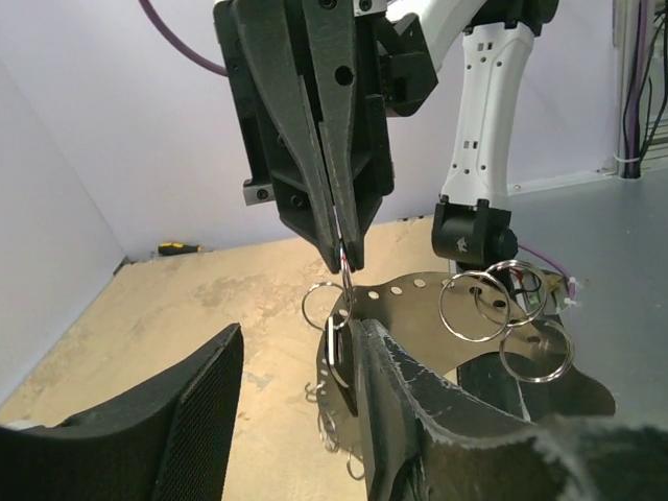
Find how much deeper the spot at (37, 58) is than the spot at (295, 457) in this image. -> approximately 329 mm
The spot at (240, 367) closer than 60 mm to the lens? True or false? -> false
What distance separates the spot at (588, 313) from the camera? -> approximately 525 mm
what depth is the spot at (510, 106) at -> approximately 486 mm
how far is it the spot at (240, 367) to the spot at (588, 313) -> approximately 508 mm
